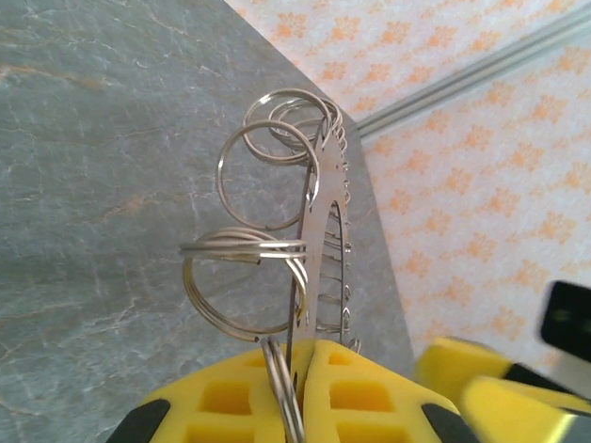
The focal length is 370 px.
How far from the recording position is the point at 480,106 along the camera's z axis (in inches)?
29.77

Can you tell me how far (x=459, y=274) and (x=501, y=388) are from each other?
600mm

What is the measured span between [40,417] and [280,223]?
29.7 cm

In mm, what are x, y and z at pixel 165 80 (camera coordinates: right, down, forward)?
(-126, -137, 356)

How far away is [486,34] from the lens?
2.240 feet

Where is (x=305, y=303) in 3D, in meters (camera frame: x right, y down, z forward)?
(0.002, 0.018, 0.080)

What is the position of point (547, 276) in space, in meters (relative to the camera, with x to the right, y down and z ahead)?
(0.434, 0.094, 0.639)

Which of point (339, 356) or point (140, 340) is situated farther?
point (140, 340)

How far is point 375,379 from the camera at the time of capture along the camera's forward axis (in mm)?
71

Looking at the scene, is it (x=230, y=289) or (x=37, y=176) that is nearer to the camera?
(x=37, y=176)

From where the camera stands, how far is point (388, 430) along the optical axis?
2.30 inches

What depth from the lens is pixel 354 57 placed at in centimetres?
68.0

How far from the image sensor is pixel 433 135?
2.630ft

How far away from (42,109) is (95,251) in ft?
0.335

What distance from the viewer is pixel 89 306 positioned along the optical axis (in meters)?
0.229

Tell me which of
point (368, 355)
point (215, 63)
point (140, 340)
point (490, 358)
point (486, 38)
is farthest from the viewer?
point (486, 38)

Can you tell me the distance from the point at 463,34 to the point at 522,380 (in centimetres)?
65.7

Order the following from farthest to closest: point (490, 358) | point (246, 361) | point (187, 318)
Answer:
1. point (187, 318)
2. point (490, 358)
3. point (246, 361)

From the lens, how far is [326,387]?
0.226 feet

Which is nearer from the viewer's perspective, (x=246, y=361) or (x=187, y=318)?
(x=246, y=361)

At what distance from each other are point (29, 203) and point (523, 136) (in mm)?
776

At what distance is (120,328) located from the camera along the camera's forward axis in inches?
9.51

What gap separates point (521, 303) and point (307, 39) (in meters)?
0.589
